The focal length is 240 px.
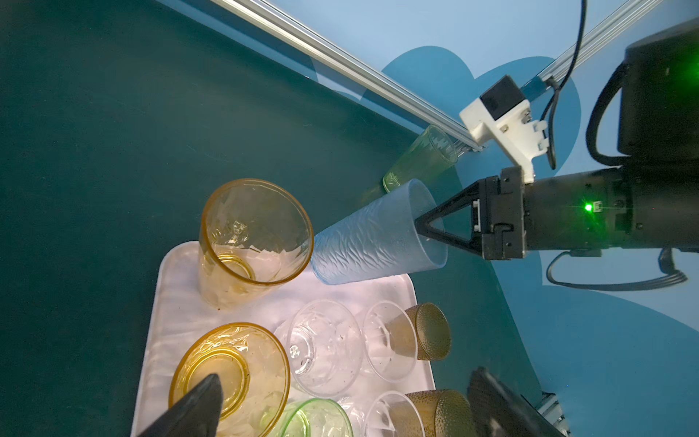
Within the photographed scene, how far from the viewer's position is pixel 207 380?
0.282 feet

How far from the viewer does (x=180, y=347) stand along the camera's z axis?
0.759ft

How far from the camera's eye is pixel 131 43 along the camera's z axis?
317mm

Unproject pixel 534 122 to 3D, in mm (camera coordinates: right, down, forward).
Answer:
(157, -91, 202)

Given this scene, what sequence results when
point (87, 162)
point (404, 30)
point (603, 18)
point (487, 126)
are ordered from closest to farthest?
point (487, 126)
point (87, 162)
point (404, 30)
point (603, 18)

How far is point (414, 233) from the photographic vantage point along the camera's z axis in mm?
213

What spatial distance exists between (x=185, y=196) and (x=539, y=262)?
79.3 cm

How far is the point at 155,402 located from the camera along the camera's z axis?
20.9 cm

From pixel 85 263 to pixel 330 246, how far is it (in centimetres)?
22.5

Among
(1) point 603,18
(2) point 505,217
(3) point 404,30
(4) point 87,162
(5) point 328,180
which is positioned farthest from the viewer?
(1) point 603,18

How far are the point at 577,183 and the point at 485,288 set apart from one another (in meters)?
0.504

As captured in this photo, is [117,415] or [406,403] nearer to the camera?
[117,415]

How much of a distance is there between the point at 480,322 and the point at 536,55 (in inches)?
25.51

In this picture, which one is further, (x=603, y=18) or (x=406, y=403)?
(x=603, y=18)

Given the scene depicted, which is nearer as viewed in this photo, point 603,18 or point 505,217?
point 505,217

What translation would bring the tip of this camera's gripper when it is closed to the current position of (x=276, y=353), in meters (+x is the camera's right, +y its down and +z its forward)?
(-0.057, 0.038, 0.112)

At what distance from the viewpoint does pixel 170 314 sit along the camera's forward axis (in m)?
0.236

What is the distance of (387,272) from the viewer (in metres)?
0.256

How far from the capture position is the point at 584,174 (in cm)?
17.7

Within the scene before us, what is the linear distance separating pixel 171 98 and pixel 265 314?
29.0 cm

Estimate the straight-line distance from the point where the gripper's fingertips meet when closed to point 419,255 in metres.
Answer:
0.148

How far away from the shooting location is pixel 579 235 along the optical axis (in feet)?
0.560

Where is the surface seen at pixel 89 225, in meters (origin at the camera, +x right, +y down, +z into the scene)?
(-0.239, -0.013, 0.229)

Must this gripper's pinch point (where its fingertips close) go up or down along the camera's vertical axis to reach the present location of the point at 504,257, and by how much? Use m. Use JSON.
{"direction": "up", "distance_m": 0.038}

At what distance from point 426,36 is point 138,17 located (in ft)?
1.679

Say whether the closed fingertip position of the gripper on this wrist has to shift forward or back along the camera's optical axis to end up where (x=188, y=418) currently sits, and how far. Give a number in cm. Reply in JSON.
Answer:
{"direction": "back", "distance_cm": 2.3}

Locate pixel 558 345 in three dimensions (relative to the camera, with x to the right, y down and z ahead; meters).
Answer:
(0.528, 0.242, 0.604)
